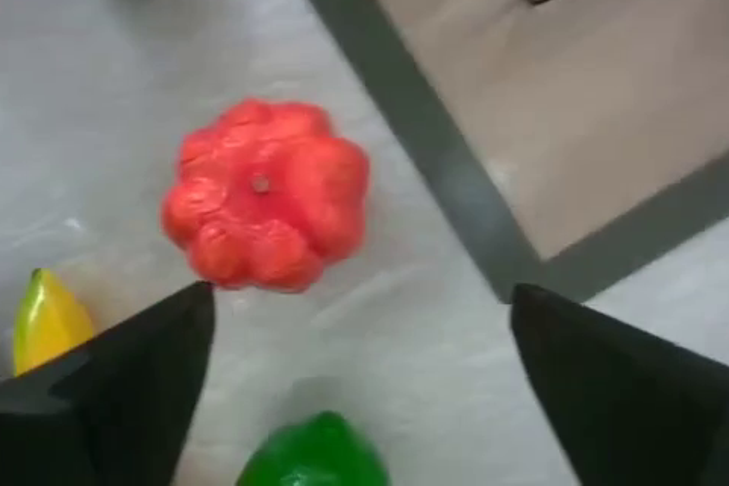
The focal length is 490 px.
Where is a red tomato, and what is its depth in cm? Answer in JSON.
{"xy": [267, 214], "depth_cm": 16.4}
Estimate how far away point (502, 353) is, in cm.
22.6
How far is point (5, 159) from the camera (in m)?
0.23
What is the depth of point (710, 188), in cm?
21.4
